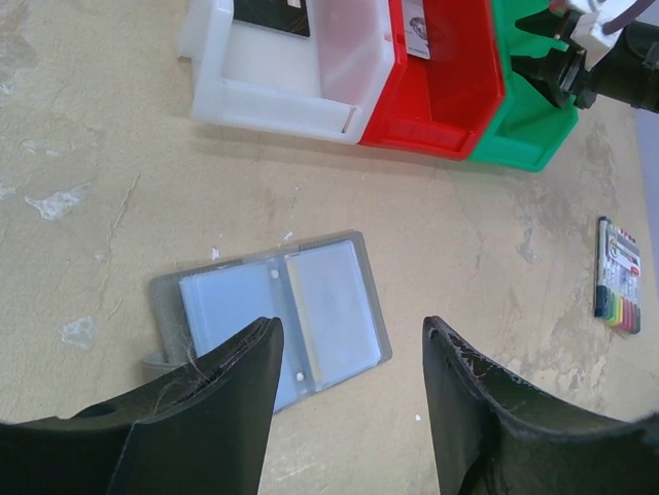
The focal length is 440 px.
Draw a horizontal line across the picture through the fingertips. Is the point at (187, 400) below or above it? below
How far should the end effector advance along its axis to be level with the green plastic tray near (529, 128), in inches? 12.1
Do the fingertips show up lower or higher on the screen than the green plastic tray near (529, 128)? lower
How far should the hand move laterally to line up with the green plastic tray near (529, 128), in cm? 16.4 to the right
